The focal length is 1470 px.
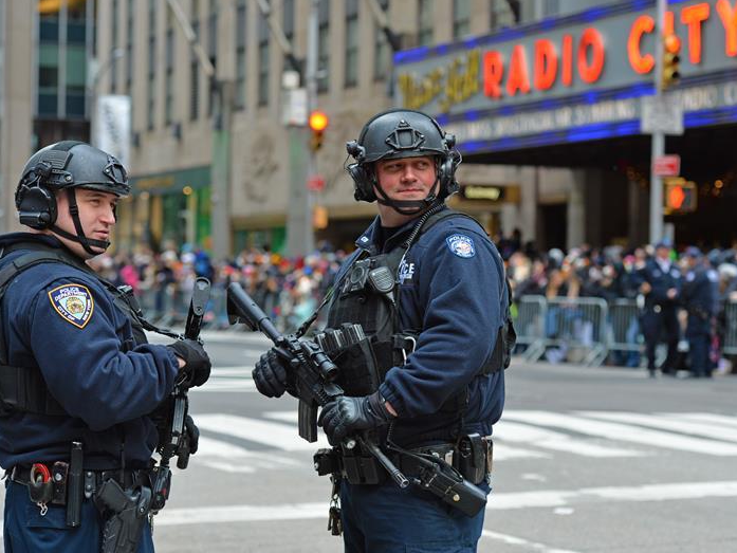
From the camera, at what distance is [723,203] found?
34.2 meters

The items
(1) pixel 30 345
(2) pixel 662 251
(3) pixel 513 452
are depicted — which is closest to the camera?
(1) pixel 30 345

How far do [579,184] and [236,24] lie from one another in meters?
19.8

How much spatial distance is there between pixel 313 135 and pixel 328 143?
1261 centimetres

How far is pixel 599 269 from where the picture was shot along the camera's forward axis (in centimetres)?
2413

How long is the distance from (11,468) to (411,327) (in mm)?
1301

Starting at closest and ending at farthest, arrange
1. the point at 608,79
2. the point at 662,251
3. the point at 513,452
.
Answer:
the point at 513,452, the point at 662,251, the point at 608,79

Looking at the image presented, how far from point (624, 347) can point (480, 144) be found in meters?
9.77

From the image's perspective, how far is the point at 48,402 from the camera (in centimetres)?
443

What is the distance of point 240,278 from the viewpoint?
33.8 meters

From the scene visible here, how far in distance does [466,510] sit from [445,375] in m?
0.46

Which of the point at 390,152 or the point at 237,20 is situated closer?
the point at 390,152

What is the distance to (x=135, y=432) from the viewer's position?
14.9ft

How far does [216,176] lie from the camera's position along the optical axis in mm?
52722

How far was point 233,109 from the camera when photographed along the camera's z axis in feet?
169

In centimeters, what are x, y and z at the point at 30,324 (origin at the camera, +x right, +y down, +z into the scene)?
(-100, 14, 438)

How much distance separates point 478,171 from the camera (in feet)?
129

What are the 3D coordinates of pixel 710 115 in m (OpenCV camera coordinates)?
(5.97, -2.81, 25.66)

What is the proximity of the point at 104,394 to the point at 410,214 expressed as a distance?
1156 millimetres

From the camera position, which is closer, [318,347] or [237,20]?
[318,347]

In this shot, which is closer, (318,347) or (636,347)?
(318,347)

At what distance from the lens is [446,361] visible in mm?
4413

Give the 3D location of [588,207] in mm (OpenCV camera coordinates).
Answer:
(5336, -1668, 35664)
